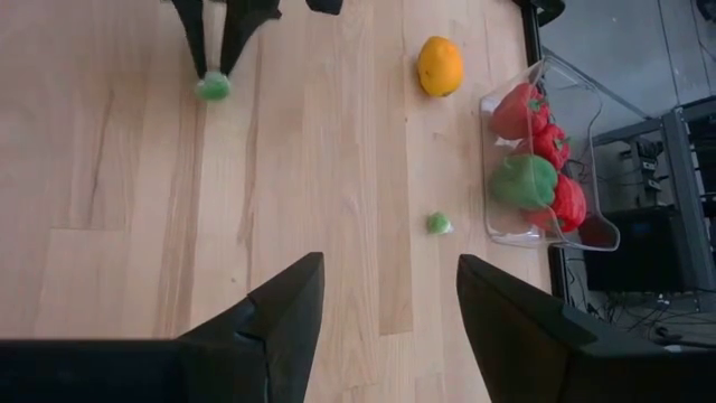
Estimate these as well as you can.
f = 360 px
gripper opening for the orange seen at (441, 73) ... 56 mm
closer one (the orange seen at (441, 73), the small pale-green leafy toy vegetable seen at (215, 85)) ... the small pale-green leafy toy vegetable
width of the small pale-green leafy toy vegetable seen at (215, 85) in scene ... 26 mm
